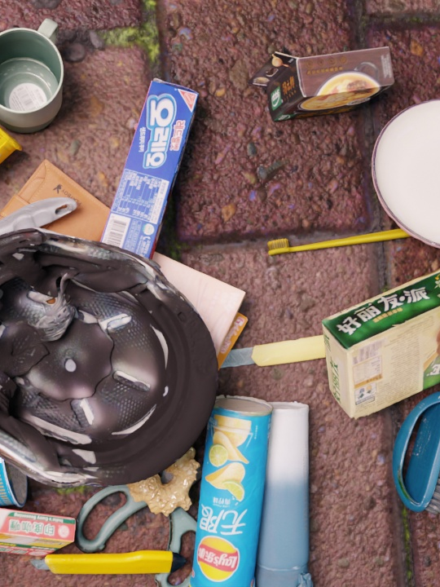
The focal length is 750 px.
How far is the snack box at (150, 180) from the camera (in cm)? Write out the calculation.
Edge pixels: (178, 85), (126, 249)
Real size across the view ≈ 18.5 cm
Apparent size = √((178 - 126)² + (249 - 85)²) = 172 px
Distance from the camera = focal length · real size / apparent size = 750 · 18.5 / 172 = 80.7 cm
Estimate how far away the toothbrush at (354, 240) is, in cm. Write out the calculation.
Edge pixels: (267, 248), (404, 231)
Real size across the view ≈ 16.1 cm
Apparent size = √((404 - 267)² + (248 - 231)²) = 138 px
Distance from the camera = focal length · real size / apparent size = 750 · 16.1 / 138 = 87.5 cm
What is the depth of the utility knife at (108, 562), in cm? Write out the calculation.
Edge pixels: (33, 564), (185, 561)
Real size across the view ≈ 16.6 cm
Apparent size = √((185 - 33)² + (564 - 561)²) = 152 px
Distance from the camera = focal length · real size / apparent size = 750 · 16.6 / 152 = 81.9 cm
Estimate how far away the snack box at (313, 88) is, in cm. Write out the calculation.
Edge pixels: (251, 83), (392, 64)
Real size across the view ≈ 15.7 cm
Apparent size = √((392 - 251)² + (83 - 64)²) = 142 px
Distance from the camera = focal length · real size / apparent size = 750 · 15.7 / 142 = 82.9 cm
